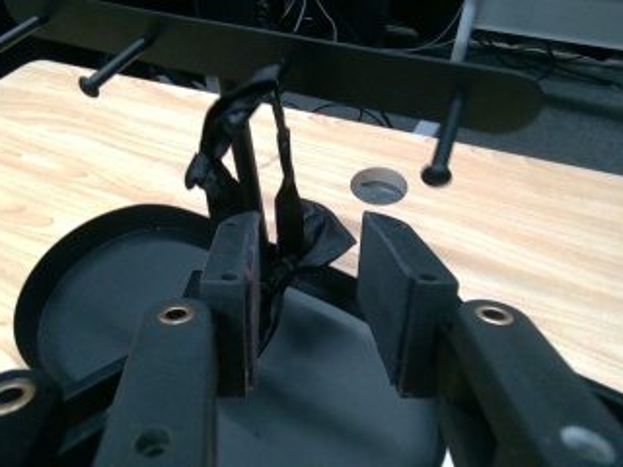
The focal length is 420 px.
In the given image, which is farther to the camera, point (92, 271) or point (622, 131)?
point (622, 131)

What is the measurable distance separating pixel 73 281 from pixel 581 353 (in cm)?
36.1

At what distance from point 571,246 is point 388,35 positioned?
1824 millimetres

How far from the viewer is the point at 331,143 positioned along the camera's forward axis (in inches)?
16.78

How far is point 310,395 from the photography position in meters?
0.258

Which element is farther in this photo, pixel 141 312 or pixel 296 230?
pixel 141 312

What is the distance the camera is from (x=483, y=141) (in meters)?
1.447

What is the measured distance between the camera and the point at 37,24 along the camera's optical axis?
0.194 meters

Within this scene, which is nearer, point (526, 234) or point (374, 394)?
point (374, 394)

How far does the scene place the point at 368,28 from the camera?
163.6 centimetres

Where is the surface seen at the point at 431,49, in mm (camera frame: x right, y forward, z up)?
(492, 1796, 764)

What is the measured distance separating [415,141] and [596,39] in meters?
1.298

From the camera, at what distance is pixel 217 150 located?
6.03 inches

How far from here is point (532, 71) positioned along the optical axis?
171.6cm

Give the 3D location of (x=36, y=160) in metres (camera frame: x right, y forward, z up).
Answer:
(-0.295, 0.428, 0.078)

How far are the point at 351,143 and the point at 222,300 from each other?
14.70 inches

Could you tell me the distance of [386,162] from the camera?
1.324 ft

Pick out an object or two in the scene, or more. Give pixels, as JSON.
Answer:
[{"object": "rack", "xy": [271, 59]}, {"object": "bow tie", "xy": [293, 242]}]
